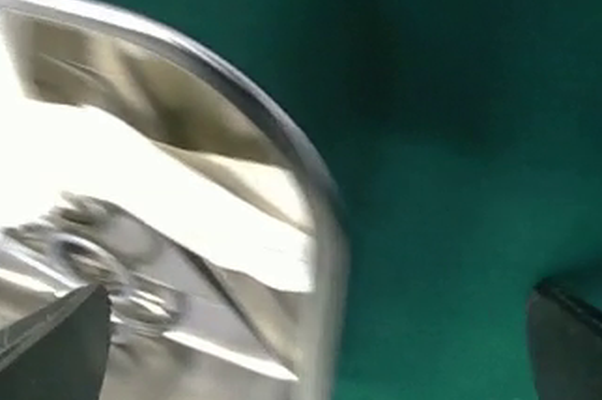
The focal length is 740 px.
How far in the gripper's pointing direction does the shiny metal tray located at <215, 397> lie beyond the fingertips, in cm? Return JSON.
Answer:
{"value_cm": 1.6}
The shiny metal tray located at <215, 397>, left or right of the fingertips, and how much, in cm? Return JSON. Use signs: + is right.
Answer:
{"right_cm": -3.1}
